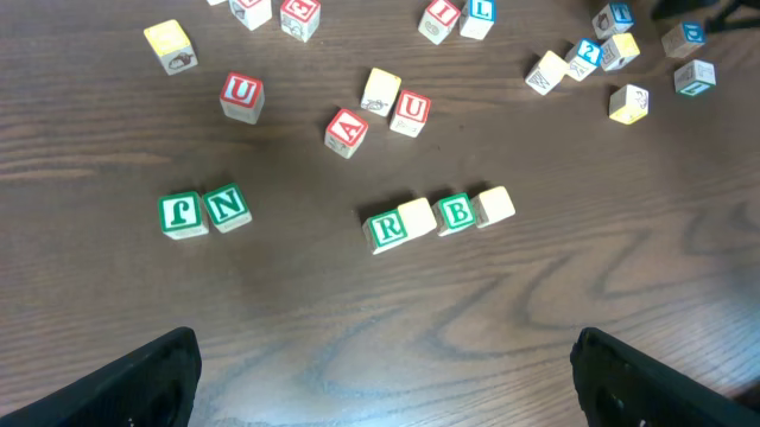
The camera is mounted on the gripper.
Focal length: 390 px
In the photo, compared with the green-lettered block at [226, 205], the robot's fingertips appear lower.
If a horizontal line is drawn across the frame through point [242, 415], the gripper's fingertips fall above it.
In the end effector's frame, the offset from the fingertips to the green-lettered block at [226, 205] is 12.8 cm to the left, 6.1 cm down and 21.6 cm forward.
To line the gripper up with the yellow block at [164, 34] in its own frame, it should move 19.5 cm to the left and 6.6 cm up.
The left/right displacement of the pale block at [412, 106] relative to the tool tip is 2.9 cm to the right.
